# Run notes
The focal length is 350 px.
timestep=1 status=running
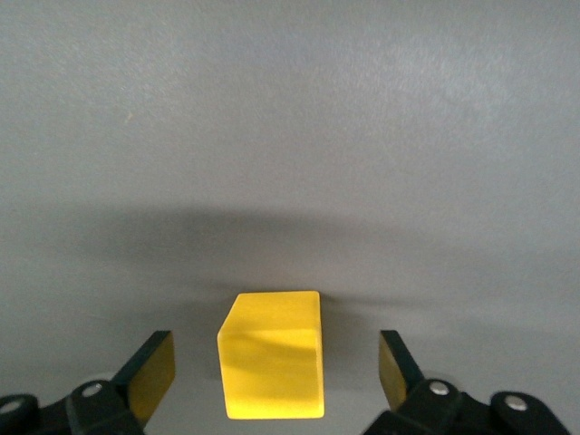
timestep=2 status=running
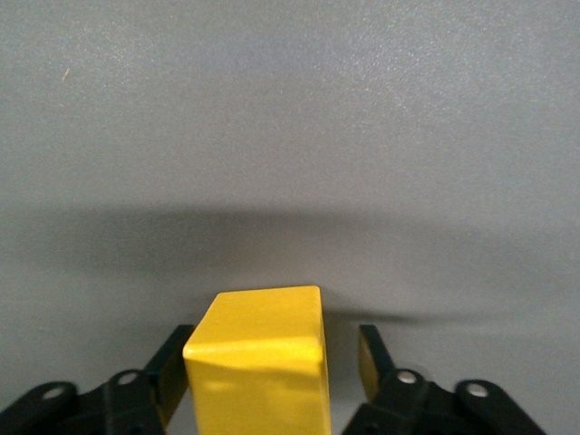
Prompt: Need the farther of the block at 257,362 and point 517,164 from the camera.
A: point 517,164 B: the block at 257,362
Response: A

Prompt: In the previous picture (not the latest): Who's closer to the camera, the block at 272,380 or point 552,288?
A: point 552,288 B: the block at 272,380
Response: B

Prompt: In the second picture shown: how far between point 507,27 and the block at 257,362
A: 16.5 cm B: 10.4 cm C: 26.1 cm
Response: A

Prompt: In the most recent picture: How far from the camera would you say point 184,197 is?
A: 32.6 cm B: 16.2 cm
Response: B

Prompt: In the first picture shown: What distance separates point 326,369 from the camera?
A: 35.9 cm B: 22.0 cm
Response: B

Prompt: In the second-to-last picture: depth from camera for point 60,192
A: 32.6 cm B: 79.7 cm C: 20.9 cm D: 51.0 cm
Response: C

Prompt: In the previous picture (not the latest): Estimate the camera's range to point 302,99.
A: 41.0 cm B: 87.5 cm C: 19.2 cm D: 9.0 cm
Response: C

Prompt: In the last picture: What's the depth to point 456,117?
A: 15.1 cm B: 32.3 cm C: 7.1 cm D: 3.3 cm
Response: A

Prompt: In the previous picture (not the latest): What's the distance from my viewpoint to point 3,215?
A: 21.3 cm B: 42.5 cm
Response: A

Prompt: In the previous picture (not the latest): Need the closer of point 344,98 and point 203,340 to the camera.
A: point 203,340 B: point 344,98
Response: B

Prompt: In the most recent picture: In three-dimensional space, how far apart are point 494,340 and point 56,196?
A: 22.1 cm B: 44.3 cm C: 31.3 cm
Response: A

